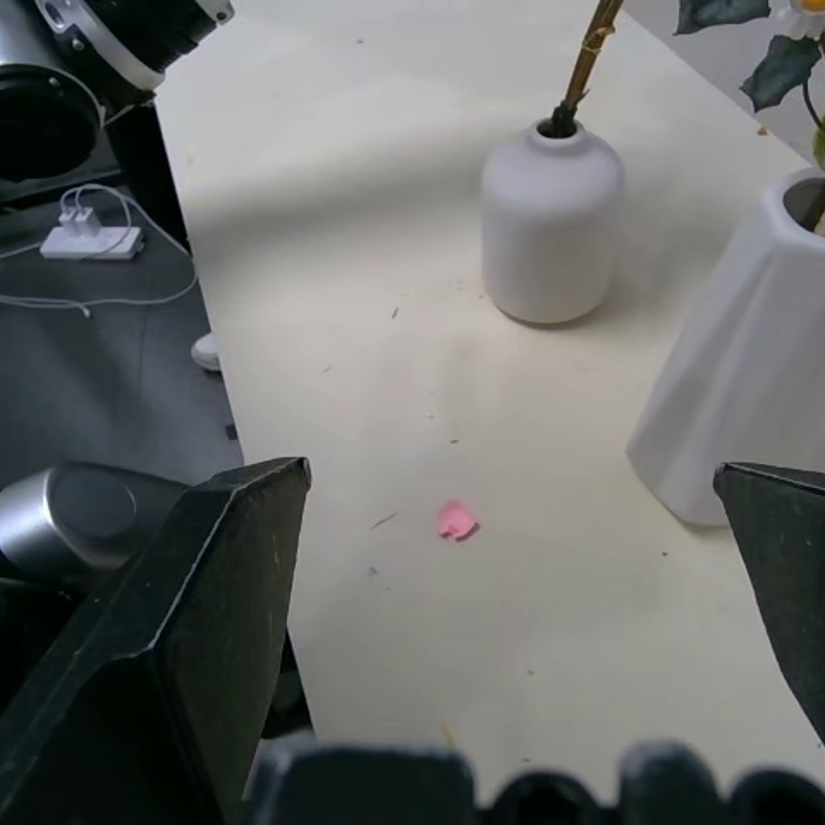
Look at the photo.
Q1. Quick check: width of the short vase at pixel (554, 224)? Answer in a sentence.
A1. For the short vase at pixel (554, 224), the width is 0.066 m.

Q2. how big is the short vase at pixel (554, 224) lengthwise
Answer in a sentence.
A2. The span of the short vase at pixel (554, 224) along its longest direction is 0.095 m.

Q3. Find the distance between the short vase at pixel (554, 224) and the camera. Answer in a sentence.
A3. The range from the camera to the short vase at pixel (554, 224) is 0.314 m.

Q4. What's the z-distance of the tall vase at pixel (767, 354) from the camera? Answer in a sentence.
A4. The camera is separated from the tall vase at pixel (767, 354) by 0.224 m.

